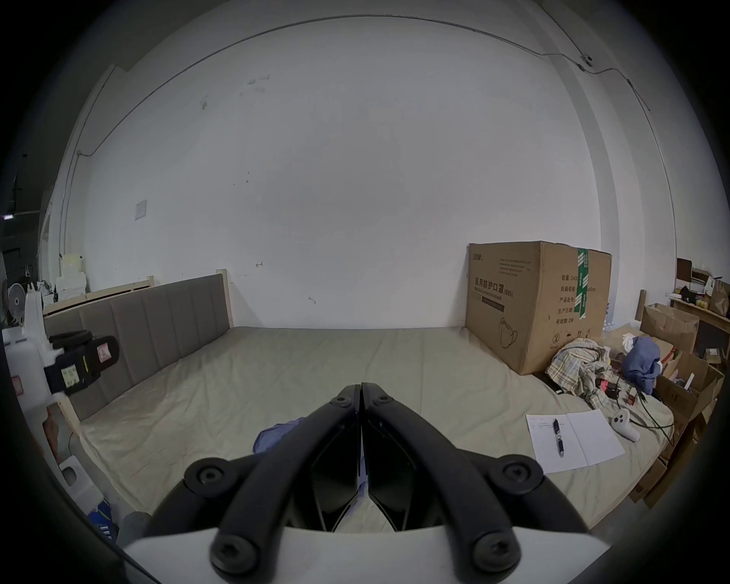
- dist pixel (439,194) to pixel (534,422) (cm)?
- Looks like 113.6 cm.
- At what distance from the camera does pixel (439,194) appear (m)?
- Pixel (439,194) sits about 1.088 m away.
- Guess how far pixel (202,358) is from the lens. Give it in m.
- The camera is 0.785 m from pixel (202,358).
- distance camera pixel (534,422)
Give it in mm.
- Around 395 mm.
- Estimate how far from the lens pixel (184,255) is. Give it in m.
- 1.225 m or so.
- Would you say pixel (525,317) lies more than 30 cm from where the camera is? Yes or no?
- yes
